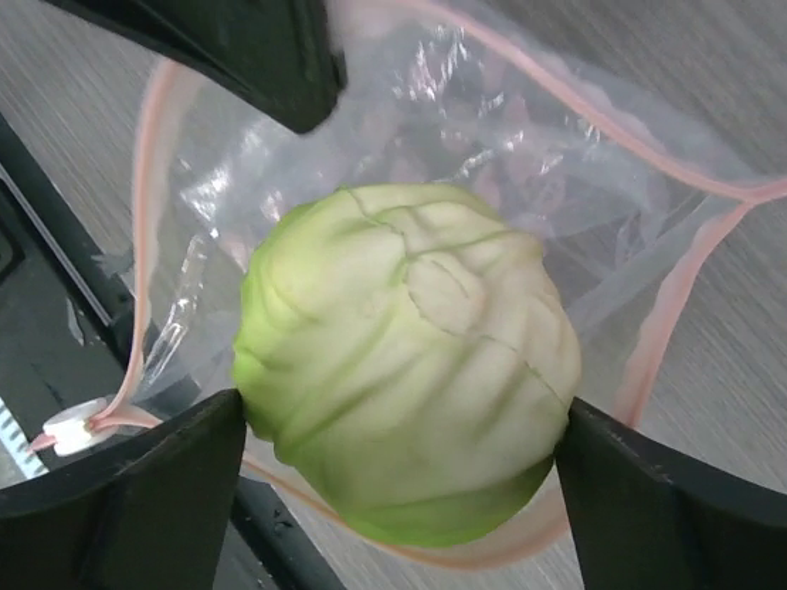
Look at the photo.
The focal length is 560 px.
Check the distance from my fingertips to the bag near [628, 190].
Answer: Approx. 21.9 cm.
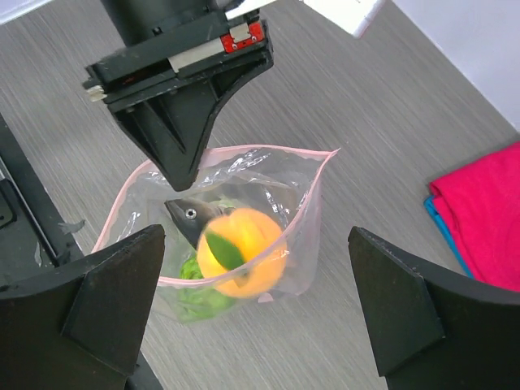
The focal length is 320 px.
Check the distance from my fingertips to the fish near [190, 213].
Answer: Approx. 16.7 cm.
